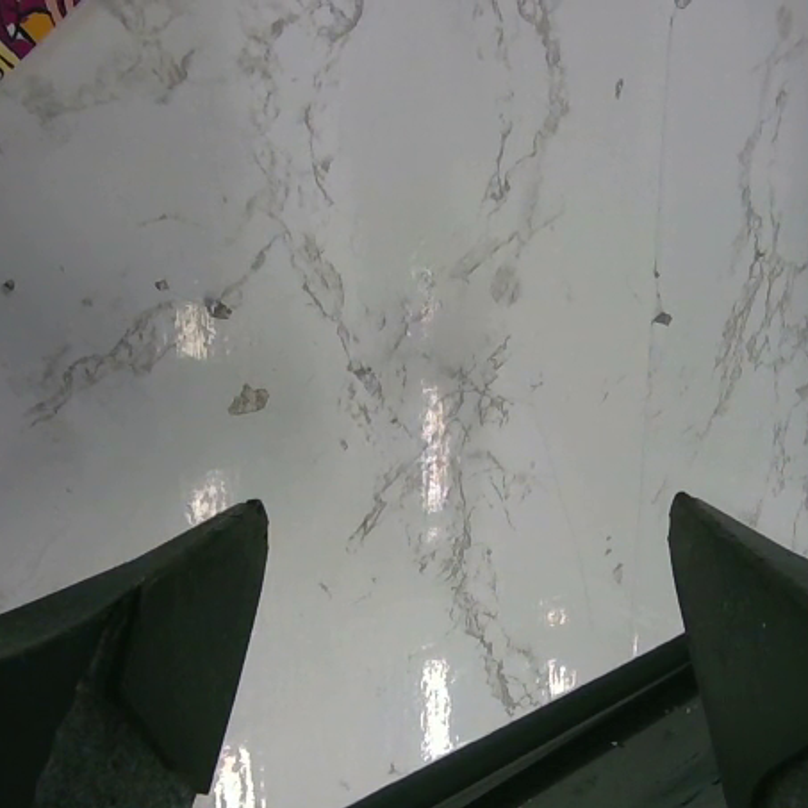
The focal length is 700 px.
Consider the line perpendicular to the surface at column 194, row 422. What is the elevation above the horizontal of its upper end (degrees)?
90°
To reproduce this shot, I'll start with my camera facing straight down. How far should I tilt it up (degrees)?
35°
